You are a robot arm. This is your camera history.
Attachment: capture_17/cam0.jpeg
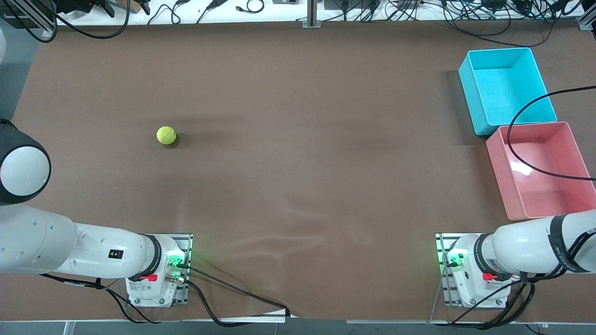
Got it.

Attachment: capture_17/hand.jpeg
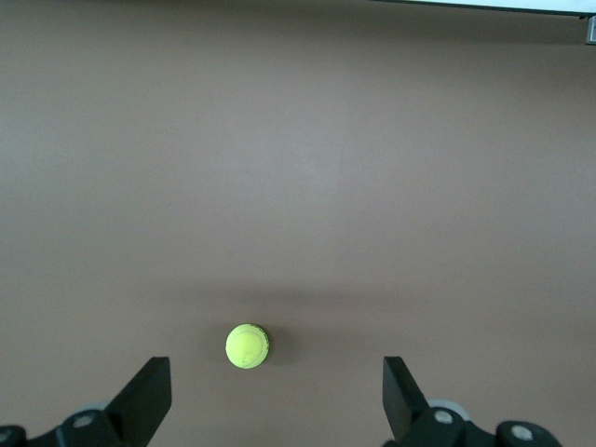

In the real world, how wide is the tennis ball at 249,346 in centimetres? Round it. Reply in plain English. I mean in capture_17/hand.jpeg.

About 7 cm.

